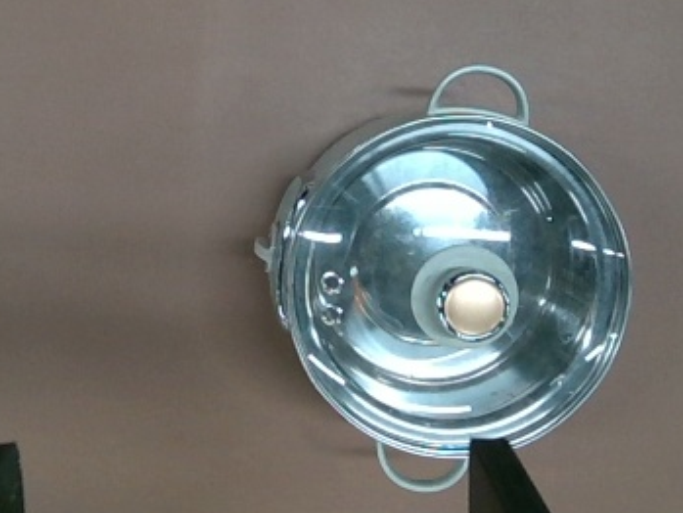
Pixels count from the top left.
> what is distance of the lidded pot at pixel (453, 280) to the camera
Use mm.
It's 496 mm away.
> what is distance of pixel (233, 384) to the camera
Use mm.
It's 676 mm away.
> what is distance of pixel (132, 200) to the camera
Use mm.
It's 644 mm away.
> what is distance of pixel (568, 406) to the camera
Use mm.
It's 560 mm away.
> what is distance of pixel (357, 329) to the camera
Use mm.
It's 582 mm away.
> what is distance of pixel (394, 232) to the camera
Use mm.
It's 639 mm away.
